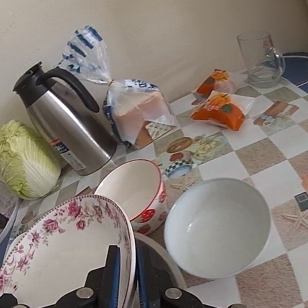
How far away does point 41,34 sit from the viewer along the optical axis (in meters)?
0.417

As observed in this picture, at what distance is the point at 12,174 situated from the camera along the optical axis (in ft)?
1.407

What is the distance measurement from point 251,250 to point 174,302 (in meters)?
0.163

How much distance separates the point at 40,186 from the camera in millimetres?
475

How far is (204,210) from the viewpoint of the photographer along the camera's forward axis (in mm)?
246

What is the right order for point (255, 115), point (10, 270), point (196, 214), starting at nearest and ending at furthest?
point (10, 270), point (196, 214), point (255, 115)

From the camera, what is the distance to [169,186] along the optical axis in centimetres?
34.4

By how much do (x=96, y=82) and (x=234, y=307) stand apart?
0.412 metres

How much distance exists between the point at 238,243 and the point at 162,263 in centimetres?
9.0

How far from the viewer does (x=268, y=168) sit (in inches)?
11.07

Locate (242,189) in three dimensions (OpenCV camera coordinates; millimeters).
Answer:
(100, 36, 222)

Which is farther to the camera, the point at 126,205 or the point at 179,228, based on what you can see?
the point at 126,205

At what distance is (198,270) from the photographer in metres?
0.189

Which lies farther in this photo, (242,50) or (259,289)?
(242,50)

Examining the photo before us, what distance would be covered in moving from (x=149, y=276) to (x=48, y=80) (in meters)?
0.437

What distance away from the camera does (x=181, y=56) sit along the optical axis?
0.506 meters

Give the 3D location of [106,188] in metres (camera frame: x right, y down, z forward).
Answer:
(-0.075, 0.054, 0.328)

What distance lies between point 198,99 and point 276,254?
1.309 ft

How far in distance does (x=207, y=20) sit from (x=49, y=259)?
1.905ft

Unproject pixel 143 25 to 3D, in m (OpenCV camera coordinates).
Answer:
(-0.015, -0.314, 0.451)

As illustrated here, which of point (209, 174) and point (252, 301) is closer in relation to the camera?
point (252, 301)

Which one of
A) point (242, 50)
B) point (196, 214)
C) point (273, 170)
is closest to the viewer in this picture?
point (196, 214)

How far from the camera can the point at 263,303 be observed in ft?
0.523
